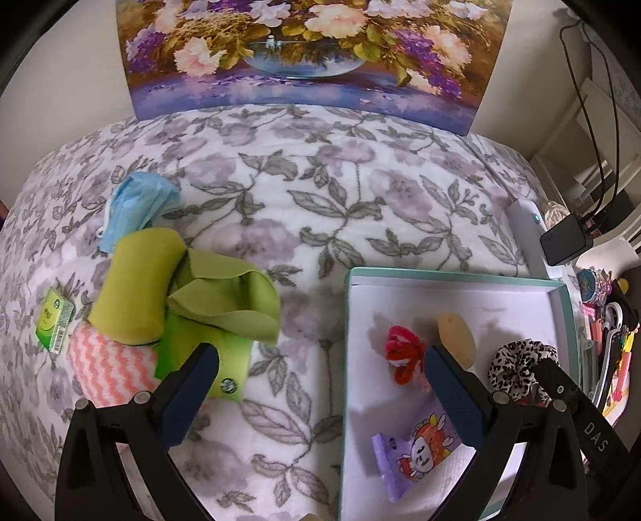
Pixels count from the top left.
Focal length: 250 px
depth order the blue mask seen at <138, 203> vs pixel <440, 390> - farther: blue mask seen at <138, 203>
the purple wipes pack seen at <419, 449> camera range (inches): 4.8
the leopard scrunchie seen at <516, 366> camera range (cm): 15.0
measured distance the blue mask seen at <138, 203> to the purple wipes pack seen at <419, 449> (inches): 11.2
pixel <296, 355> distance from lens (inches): 7.0
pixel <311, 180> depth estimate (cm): 24.0
